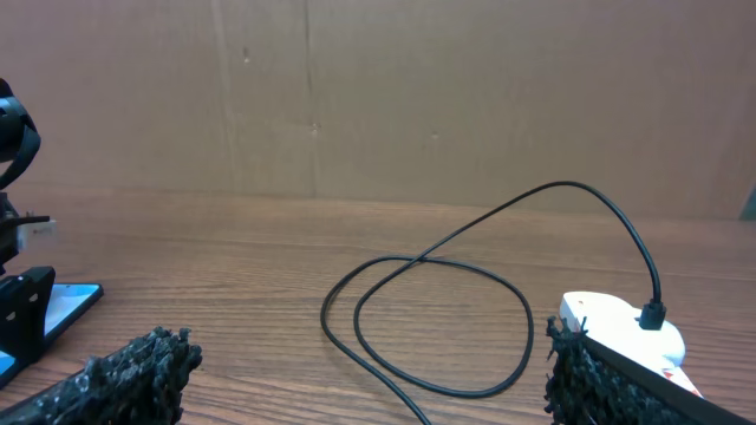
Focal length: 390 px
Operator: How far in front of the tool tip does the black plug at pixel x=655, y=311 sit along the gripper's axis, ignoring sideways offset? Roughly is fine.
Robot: 0.15 m
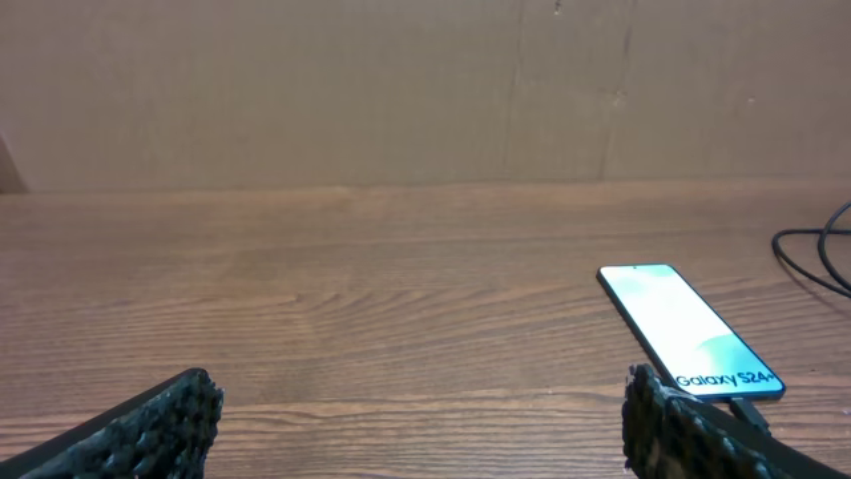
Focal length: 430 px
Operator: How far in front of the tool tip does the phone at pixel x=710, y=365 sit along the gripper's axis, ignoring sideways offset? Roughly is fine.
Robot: 0.17 m
